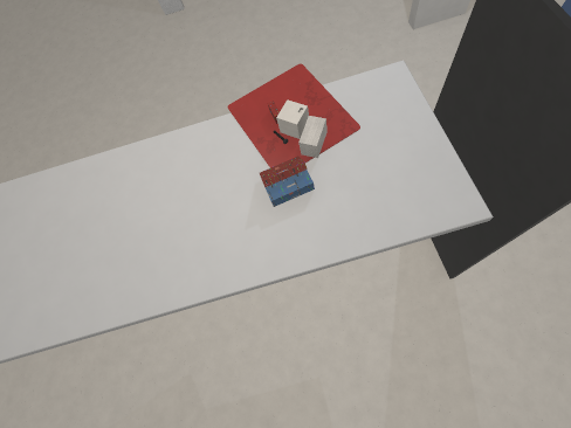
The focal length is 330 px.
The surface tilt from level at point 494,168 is 90 degrees.
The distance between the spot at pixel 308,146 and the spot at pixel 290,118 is 0.09 m.
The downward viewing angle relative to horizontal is 66 degrees.
